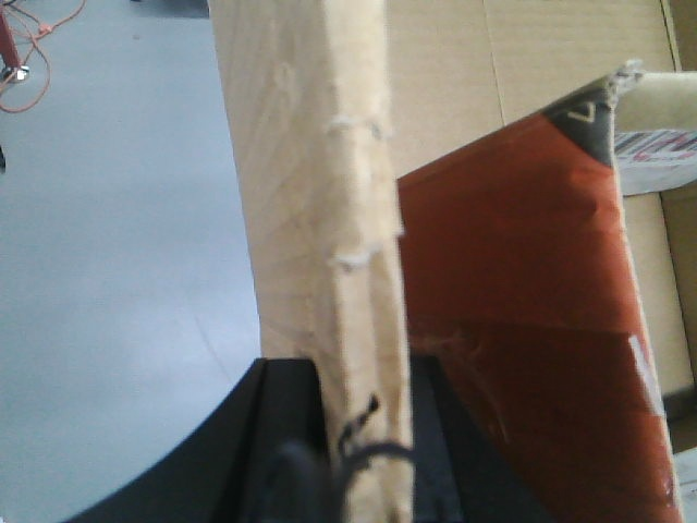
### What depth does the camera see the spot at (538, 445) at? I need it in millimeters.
About 164 mm

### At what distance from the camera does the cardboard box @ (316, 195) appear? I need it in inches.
About 3.8 in

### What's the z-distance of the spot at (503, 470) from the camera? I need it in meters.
About 0.078 m

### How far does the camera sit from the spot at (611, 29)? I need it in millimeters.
About 324 mm

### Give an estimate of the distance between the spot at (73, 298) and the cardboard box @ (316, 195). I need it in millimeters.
About 1314 mm

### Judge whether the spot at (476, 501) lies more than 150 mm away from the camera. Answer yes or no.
No

